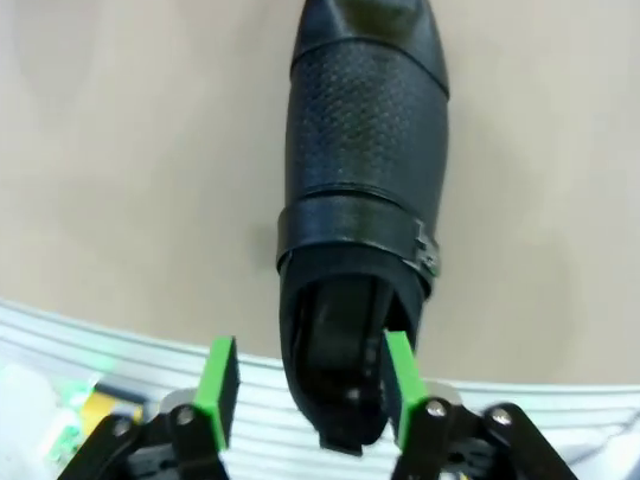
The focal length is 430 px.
Query: By how much does the camera's distance to the spot at (581, 221) exceed its distance to the shoe seen at (364, 168)?
A) 0.074 meters
B) 0.038 meters
C) 0.053 meters
D) 0.027 meters
Result: A) 0.074 meters
Query: I'm checking: the spot at (560, 140) further than 0.4 meters from the camera?
A) Yes
B) No
Result: B) No
Query: Camera-to-spot at (395, 379) range?
A) 0.251 meters
B) 0.353 meters
C) 0.179 meters
D) 0.127 meters
Result: D) 0.127 meters
